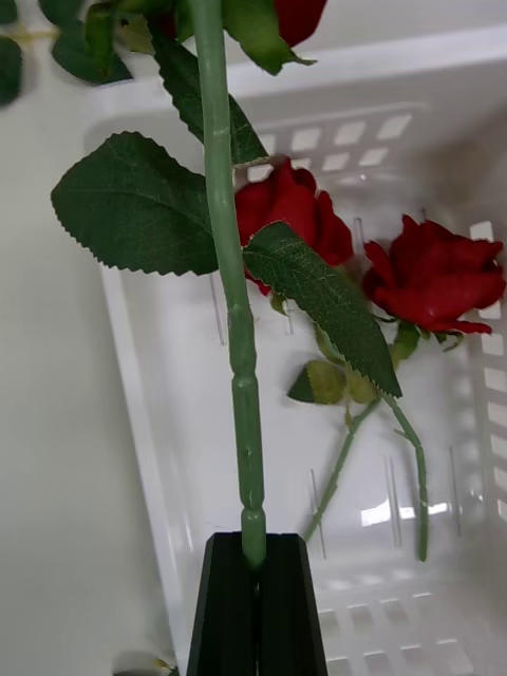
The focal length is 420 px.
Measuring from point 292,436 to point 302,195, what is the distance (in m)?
0.171

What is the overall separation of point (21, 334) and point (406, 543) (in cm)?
33.3

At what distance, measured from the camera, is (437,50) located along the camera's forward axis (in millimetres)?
178

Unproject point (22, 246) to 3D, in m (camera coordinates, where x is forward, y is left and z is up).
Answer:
(0.303, 0.166, 0.068)

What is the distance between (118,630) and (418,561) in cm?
24.6

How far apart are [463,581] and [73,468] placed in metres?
0.307

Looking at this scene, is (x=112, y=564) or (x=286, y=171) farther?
(x=112, y=564)

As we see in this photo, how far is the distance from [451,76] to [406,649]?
0.337 m

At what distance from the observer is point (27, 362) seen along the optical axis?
312 millimetres

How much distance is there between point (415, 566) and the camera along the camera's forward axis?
319 mm

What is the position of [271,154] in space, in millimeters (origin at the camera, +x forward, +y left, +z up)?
(244, -14, 109)

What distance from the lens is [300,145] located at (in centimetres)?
23.5

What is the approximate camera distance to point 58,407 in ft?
1.034

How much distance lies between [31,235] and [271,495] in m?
0.264

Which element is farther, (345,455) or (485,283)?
(345,455)

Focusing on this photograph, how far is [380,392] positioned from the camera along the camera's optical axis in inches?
11.75

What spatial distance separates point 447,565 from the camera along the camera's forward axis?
0.316m

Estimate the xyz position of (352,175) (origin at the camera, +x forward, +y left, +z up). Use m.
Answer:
(0.291, -0.073, 0.115)

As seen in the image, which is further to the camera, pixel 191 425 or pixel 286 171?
pixel 191 425

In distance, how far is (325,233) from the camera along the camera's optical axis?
24.7 centimetres

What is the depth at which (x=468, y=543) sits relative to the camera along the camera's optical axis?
0.315 meters
